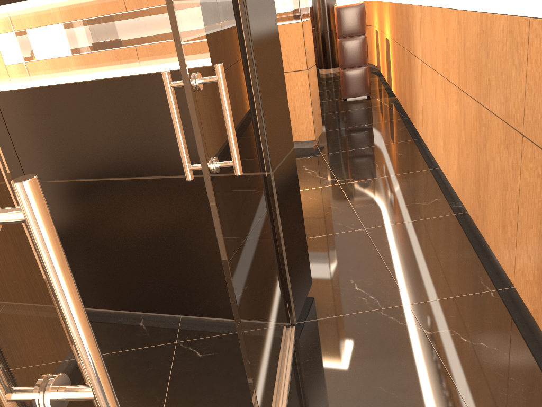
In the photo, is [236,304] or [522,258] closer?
[236,304]

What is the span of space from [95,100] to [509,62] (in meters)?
2.04

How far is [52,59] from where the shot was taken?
2.33m

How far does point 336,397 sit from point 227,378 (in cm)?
55

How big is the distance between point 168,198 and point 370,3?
9.11 meters

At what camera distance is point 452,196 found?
388 cm

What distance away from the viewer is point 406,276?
2912mm

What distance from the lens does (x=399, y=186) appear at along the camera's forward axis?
13.9 feet

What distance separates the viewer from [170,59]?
2.14 meters

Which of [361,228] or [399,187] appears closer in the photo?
[361,228]

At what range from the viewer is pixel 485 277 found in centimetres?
279

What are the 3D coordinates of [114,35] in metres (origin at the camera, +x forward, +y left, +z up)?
(2.18, 0.73, 0.78)

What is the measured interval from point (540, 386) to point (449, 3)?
2614 millimetres

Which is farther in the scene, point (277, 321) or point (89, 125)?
point (89, 125)

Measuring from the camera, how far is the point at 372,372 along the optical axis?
2223 mm

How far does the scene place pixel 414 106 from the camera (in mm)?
5457

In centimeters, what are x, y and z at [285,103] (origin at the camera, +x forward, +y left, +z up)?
(242, -7, 52)

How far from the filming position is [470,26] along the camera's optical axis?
2.87 metres

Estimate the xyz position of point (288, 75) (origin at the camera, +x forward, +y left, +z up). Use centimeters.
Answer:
(542, -20, 147)

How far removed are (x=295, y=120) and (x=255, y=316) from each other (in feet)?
13.6

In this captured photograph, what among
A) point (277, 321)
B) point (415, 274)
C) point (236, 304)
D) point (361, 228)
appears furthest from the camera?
point (361, 228)

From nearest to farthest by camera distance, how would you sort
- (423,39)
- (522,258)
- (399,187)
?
(522,258) → (399,187) → (423,39)

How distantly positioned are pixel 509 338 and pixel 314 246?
147 cm
